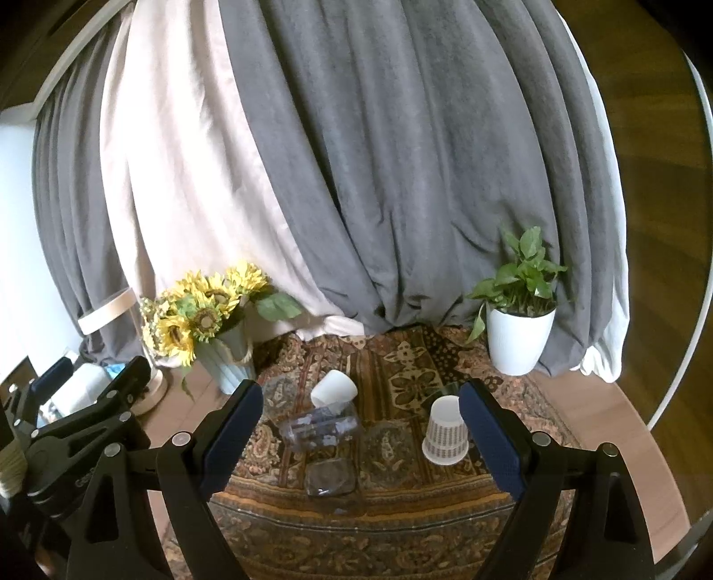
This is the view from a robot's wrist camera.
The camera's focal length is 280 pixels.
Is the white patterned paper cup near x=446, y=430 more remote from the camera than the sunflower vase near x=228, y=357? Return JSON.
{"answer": false}
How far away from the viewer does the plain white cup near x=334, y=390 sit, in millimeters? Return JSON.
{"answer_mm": 446}
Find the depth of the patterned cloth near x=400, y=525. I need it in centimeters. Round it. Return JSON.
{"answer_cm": 25}
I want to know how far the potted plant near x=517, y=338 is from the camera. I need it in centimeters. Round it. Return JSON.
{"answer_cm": 41}
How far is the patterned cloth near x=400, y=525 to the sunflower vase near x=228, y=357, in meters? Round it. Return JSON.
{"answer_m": 0.42}
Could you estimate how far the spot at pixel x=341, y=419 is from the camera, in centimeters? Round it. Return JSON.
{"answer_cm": 38}
